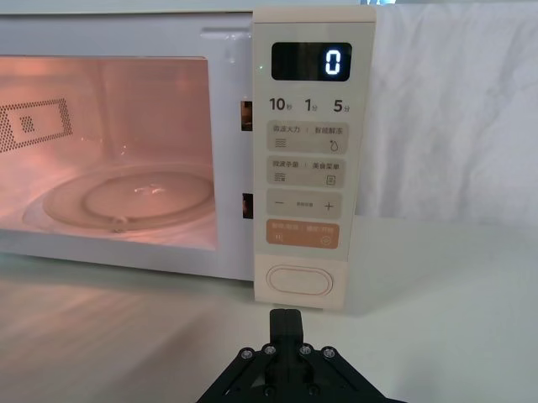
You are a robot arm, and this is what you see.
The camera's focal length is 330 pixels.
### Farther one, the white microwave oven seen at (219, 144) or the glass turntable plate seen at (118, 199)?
the glass turntable plate

